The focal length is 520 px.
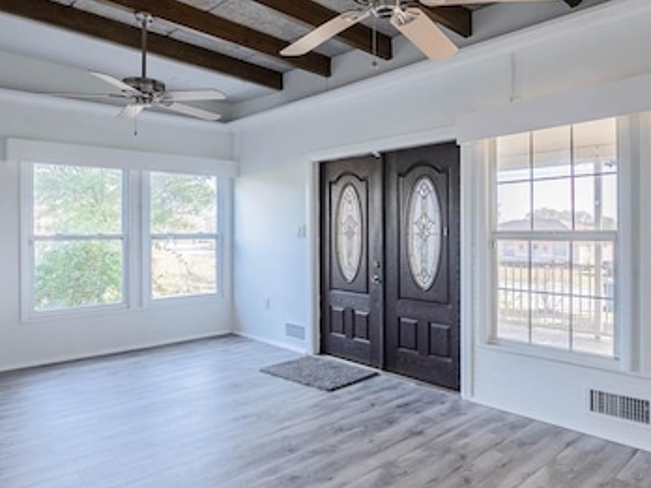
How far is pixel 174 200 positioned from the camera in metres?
6.60

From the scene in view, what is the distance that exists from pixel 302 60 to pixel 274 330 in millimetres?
3092

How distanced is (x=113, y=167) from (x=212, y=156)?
127cm

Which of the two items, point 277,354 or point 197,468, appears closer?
point 197,468

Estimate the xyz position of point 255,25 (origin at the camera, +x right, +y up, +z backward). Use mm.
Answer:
(-598, 1933, -4632)

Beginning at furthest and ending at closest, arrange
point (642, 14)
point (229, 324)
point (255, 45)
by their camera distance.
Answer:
1. point (229, 324)
2. point (255, 45)
3. point (642, 14)

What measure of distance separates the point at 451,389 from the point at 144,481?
8.19 feet

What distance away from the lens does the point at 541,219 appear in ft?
12.3

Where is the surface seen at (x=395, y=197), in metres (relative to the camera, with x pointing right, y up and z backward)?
(0.69, 0.45, -4.96)

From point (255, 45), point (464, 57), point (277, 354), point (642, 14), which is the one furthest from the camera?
point (277, 354)

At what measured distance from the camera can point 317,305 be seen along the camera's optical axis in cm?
579

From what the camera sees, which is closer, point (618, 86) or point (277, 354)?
point (618, 86)

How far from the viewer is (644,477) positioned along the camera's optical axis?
279 centimetres

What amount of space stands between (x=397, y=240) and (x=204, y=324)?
304 cm

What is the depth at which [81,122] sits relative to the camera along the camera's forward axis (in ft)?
19.2

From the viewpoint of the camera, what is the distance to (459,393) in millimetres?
4316

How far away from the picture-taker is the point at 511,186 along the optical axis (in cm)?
395

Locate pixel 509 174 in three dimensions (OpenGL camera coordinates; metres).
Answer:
(1.45, 0.54, -3.96)

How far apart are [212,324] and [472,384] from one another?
3746mm

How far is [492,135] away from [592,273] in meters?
1.22

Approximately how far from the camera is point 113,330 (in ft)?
19.9

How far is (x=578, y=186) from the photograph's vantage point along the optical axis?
353 cm
